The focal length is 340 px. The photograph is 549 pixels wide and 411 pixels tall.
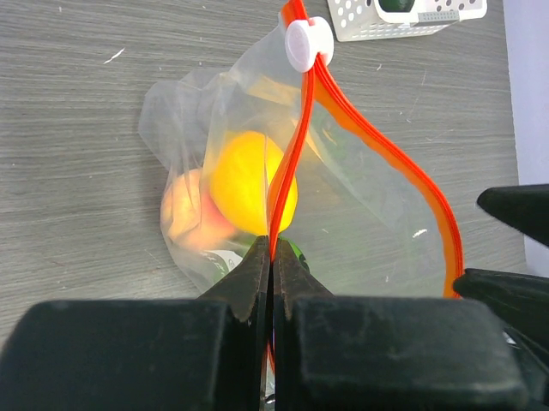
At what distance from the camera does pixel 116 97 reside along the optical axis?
0.318 meters

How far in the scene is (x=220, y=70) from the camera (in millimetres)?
365

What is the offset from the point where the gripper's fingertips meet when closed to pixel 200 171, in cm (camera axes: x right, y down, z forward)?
(-7.3, -5.3, 18.9)

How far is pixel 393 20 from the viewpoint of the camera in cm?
37.2

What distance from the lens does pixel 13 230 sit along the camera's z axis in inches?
10.95

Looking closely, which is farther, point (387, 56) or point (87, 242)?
point (387, 56)

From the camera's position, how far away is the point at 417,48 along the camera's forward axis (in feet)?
1.665

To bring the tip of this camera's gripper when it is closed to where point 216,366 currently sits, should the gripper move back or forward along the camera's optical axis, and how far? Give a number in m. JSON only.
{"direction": "back", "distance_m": 0.114}

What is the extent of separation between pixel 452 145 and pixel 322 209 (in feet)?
0.909

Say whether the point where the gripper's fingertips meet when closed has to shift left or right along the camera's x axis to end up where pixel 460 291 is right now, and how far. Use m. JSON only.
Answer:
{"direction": "right", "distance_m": 0.082}

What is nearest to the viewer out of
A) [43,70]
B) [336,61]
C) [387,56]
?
[43,70]

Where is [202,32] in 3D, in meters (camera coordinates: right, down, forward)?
(-0.078, -0.188, 0.357)

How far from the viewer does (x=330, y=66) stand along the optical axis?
43.2 cm

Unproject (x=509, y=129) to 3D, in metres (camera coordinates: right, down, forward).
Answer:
(0.432, -0.143, 0.613)

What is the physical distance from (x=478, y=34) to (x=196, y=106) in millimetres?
533

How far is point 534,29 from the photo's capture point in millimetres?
621

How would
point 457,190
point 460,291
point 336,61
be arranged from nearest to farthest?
point 460,291 < point 336,61 < point 457,190

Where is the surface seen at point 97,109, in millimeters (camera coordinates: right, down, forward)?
(-165, -91, 310)

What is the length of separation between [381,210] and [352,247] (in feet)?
0.226

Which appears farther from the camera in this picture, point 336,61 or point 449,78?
point 449,78

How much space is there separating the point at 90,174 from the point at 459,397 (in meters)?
0.336

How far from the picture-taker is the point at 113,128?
31.6cm

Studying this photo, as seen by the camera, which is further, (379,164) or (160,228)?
(379,164)

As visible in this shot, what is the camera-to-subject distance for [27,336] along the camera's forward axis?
0.107 feet

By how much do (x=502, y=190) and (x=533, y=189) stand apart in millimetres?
13

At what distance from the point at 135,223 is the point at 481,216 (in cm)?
54.4

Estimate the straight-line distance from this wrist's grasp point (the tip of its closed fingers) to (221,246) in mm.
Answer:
197
